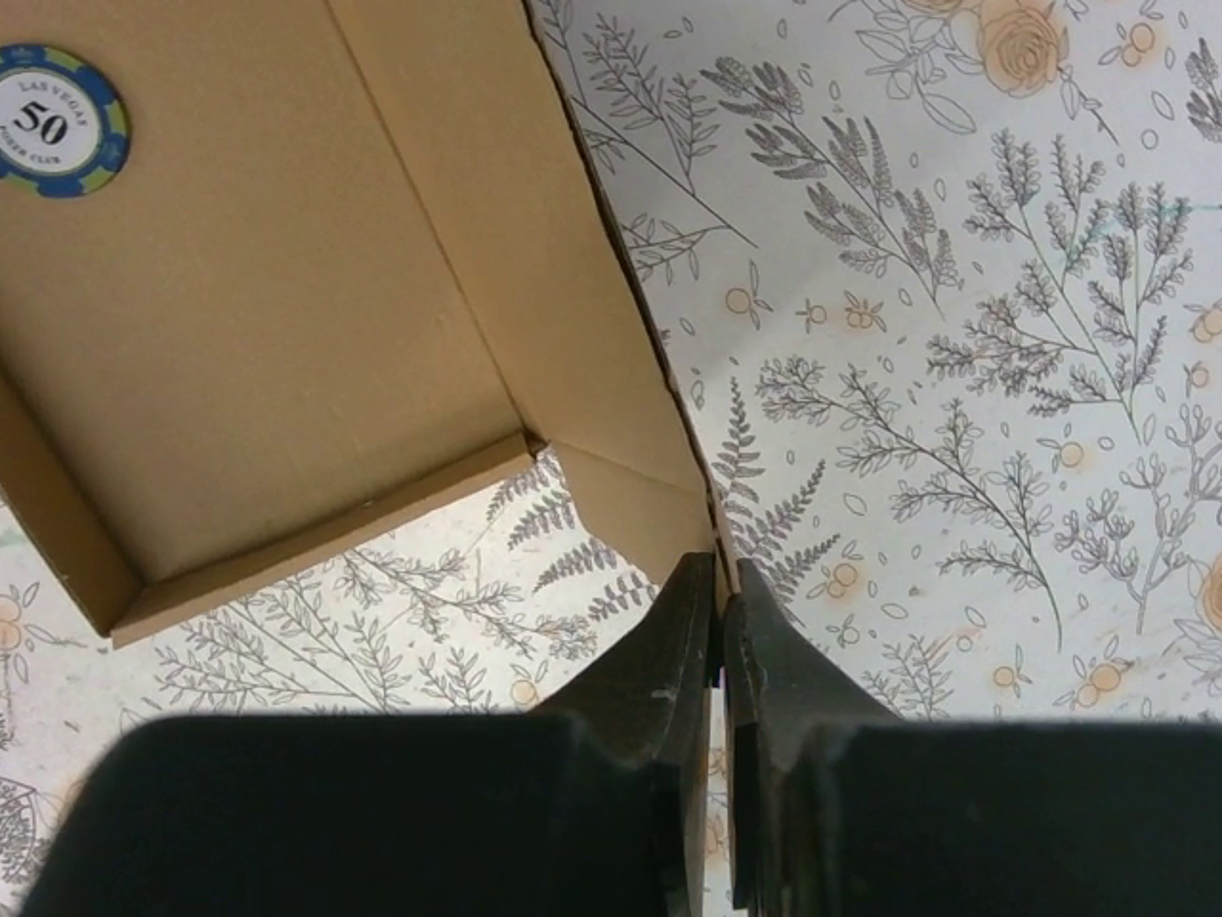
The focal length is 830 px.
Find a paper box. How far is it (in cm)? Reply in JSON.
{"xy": [252, 348], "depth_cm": 25.9}
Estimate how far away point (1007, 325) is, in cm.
28.9
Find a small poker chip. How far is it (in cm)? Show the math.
Position in the image: (39, 106)
Opposite edges: (17, 182), (69, 54)
Span in the image = √((69 − 17)² + (182 − 54)²) = 138 px
True span ≈ 4.0 cm
Distance = focal length × true span ÷ span in the image = 830 × 4.0 ÷ 138 = 24.1 cm
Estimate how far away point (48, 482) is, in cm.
25.0
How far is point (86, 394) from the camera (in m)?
0.25
